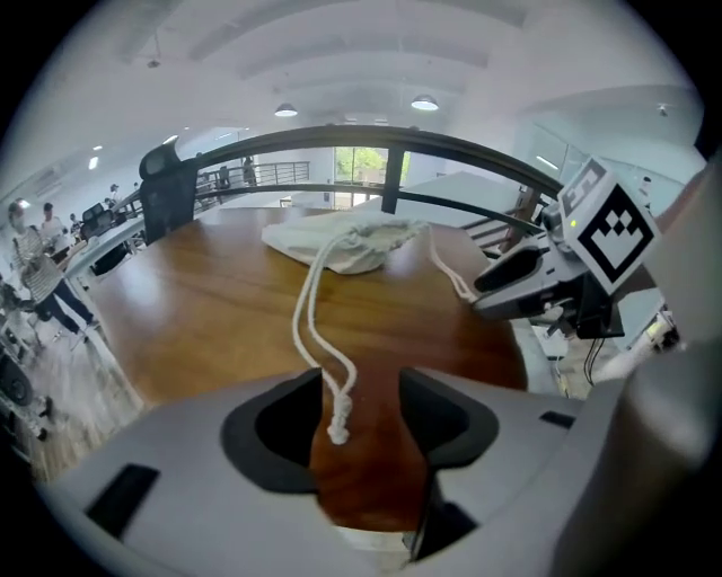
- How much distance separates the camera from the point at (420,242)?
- Around 35.6 centimeters.
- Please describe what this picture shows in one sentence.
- A wide-angle view from a gripper shows a pale drawstring bag lying on a brown wooden table, with a second gripper at the right and a large indoor space with people in the background.
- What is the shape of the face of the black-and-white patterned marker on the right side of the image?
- Square
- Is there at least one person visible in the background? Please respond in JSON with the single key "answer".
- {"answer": "yes"}
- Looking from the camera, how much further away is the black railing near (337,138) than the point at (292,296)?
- By about 25.9 centimeters.
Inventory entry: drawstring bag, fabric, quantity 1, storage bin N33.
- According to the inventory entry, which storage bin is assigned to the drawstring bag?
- N33
